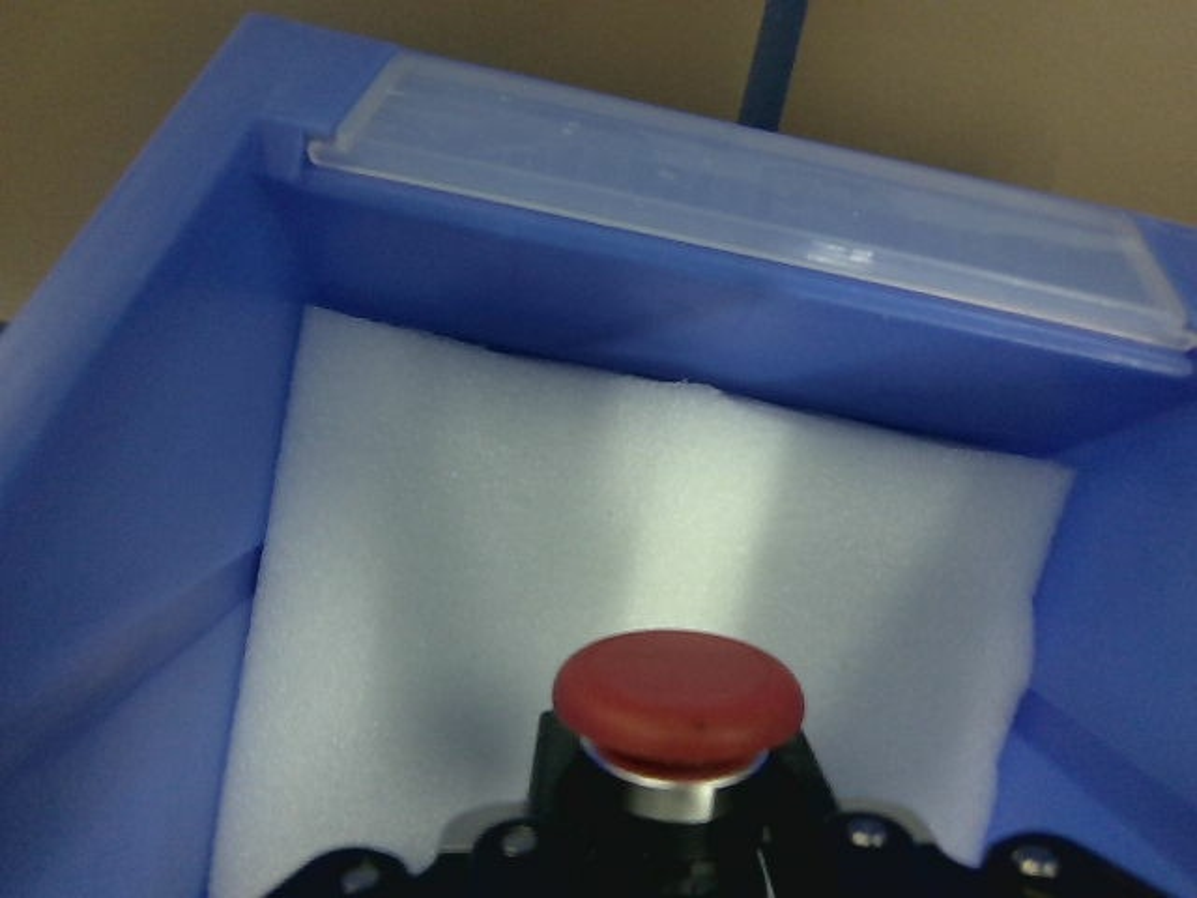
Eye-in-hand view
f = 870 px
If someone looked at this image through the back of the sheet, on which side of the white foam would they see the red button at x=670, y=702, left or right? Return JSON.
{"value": "left"}
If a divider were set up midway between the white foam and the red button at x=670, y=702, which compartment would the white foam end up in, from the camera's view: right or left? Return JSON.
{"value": "left"}
